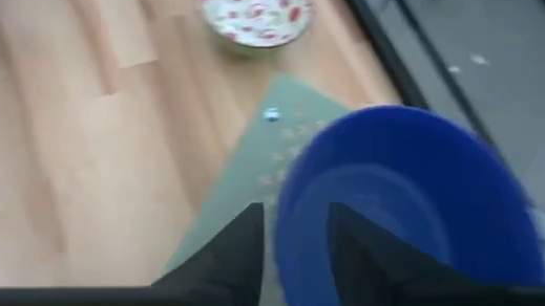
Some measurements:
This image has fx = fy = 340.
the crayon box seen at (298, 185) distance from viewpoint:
Not in the image.
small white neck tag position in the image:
Can't see any small white neck tag.
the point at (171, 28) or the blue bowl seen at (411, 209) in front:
The blue bowl seen at (411, 209).
